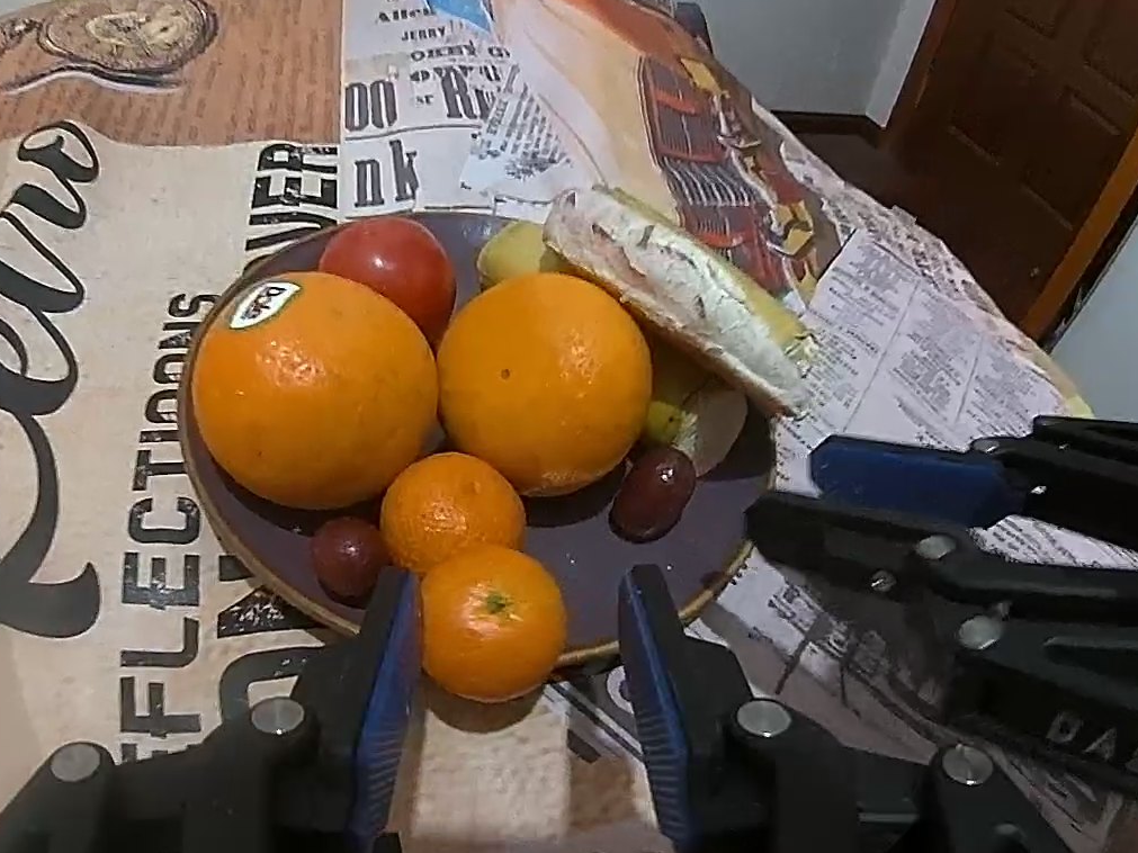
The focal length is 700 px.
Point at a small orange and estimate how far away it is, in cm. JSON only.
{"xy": [492, 621], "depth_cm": 13.8}
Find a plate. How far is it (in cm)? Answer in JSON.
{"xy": [702, 573], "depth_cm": 18.7}
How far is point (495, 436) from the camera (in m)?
0.183
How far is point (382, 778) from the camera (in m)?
0.078
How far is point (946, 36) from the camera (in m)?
1.574
